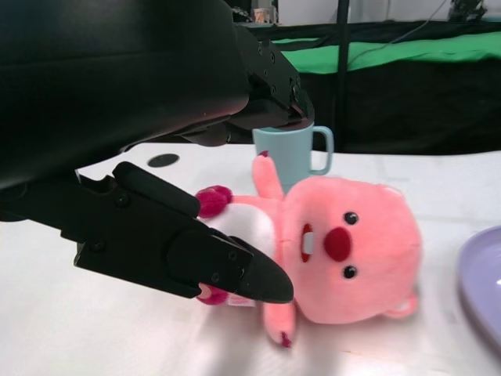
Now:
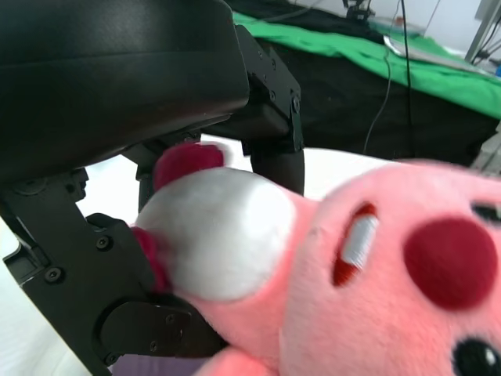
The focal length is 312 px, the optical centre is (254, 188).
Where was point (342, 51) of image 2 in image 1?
[493, 51]
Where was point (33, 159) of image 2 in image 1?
on the gripper
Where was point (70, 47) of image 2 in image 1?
on the gripper
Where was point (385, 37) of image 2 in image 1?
out of view
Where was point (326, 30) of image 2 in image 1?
[454, 34]
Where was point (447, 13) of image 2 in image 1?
out of view
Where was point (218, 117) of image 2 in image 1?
on the gripper
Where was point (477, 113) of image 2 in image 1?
out of view
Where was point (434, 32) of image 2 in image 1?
out of view
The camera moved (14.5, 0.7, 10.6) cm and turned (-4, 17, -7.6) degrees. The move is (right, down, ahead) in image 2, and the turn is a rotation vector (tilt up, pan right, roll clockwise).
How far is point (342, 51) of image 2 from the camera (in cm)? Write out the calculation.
Same point in image 1: (493, 51)
Lens distortion: small
With the camera's turn undone = (493, 51) rotated by (4, -17, 7.6) degrees = (389, 72)
Disparity in x = 389 - 342 = 47 px
Pixels from centre = 389 - 254 = 135 px
Depth = (focal length × move right - pixels from centre × move ahead) / disparity = (312 × 14.5 - 135 × 10.6) / 47 = (4524 - 1431) / 47 = 3093 / 47 = 65.8 cm
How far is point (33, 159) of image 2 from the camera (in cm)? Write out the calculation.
Same point in image 1: it moves with the camera, so can't triangulate
Estimated depth ≈ 5.8 cm
